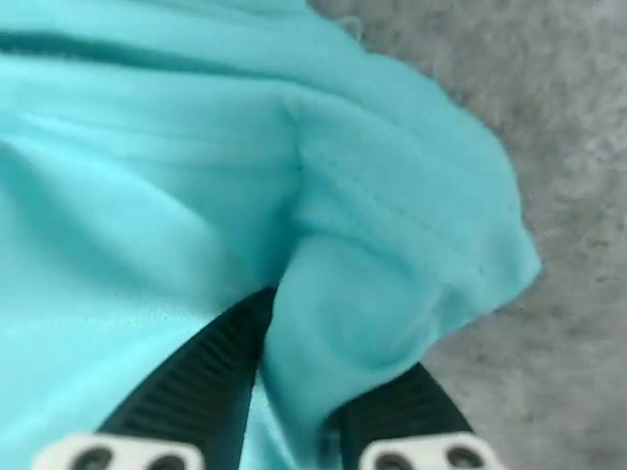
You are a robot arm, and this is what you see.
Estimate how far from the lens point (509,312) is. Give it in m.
Roughly 0.116 m.

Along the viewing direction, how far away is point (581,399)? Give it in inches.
That's 5.0 in.

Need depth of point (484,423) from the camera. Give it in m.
The camera is 0.131 m from point (484,423).

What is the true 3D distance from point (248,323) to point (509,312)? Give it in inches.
They're about 2.7 in apart.

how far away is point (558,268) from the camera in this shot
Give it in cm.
Roughly 11.1 cm from the viewpoint.

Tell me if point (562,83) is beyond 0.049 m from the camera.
Yes.

